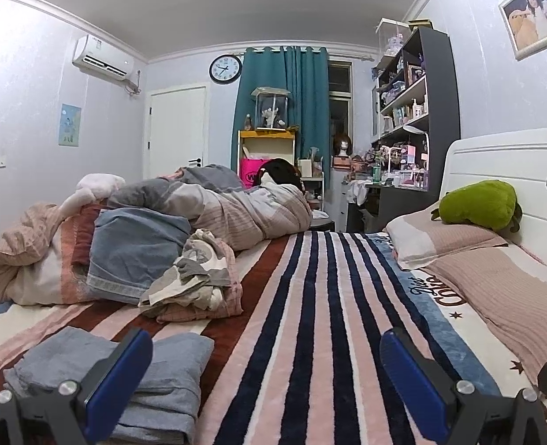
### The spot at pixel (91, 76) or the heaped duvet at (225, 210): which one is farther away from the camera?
spot at pixel (91, 76)

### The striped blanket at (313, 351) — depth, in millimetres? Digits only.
431

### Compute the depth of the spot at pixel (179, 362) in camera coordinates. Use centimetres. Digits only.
29.3

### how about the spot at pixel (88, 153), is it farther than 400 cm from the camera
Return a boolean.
false

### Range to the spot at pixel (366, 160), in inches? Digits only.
113.9

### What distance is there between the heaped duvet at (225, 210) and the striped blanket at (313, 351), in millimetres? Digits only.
604

